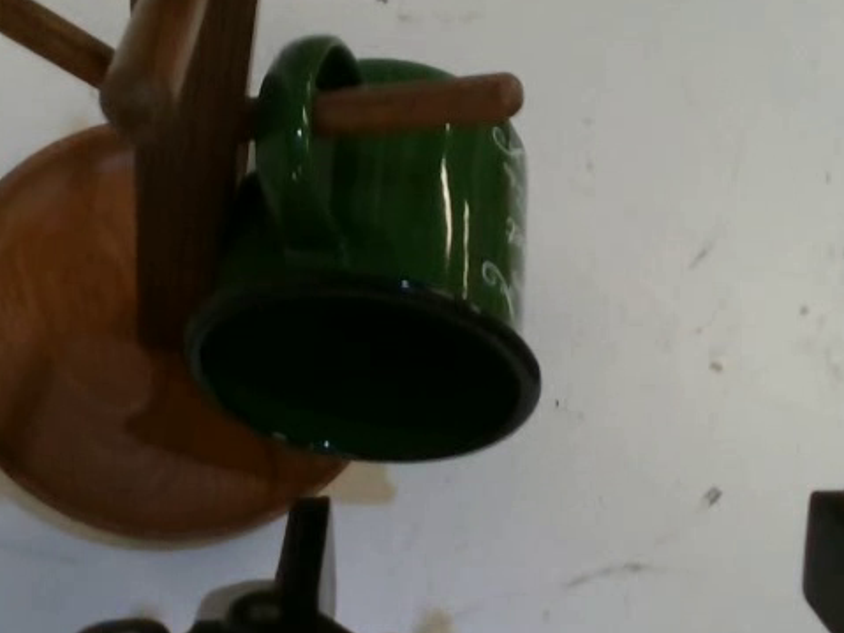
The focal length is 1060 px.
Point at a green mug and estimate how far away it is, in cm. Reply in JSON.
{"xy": [356, 332], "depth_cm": 31.0}
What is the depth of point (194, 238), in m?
0.268
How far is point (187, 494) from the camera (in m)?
0.334
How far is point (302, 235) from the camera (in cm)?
23.7
